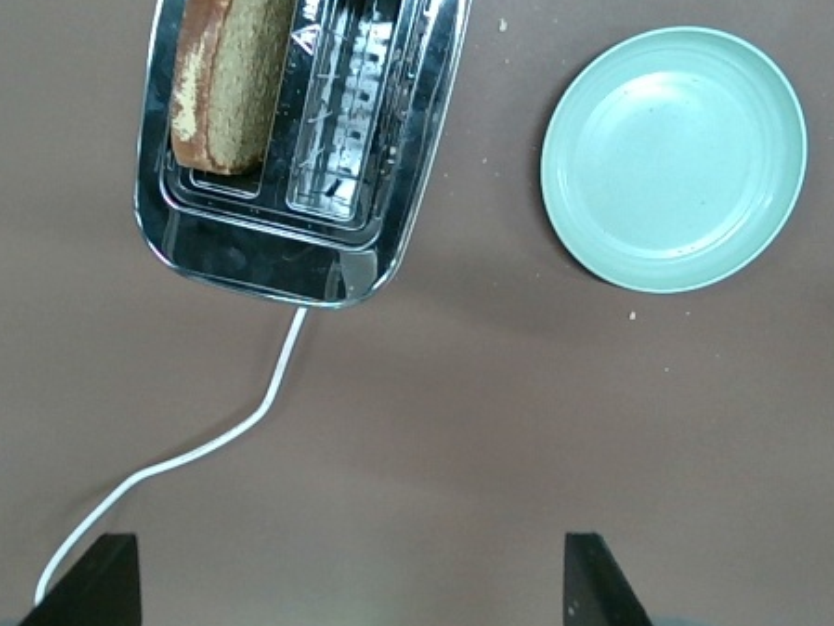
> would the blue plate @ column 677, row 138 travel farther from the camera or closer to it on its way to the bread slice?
Closer
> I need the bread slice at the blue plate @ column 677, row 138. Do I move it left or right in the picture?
Right
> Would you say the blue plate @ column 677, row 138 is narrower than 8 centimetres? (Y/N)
N
